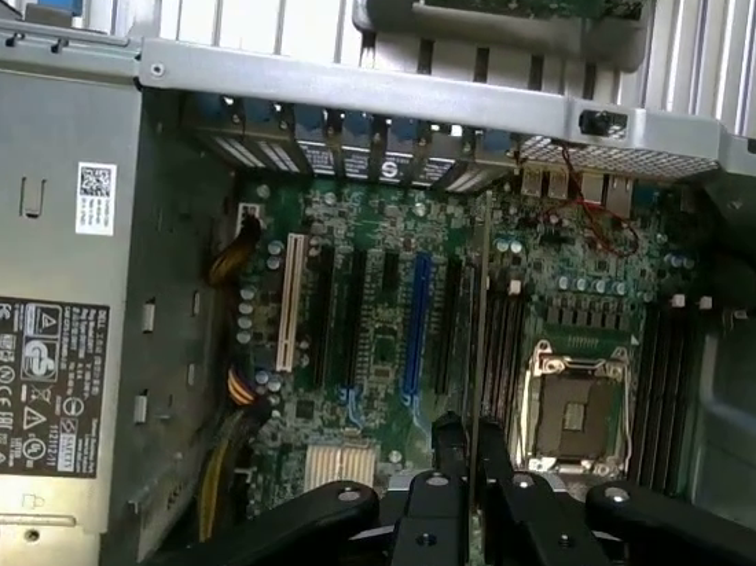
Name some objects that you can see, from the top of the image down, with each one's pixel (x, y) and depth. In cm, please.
blue plastic part: [209, 106]; 22.8 cm
blue plastic part: [257, 110]; 22.6 cm
blue plastic part: [309, 118]; 22.8 cm
blue plastic part: [356, 124]; 23.0 cm
blue plastic part: [403, 129]; 23.5 cm
blue plastic part: [492, 140]; 24.1 cm
blue plastic part: [642, 195]; 36.8 cm
blue plastic part: [424, 265]; 35.1 cm
green circuit board: [385, 335]; 35.8 cm

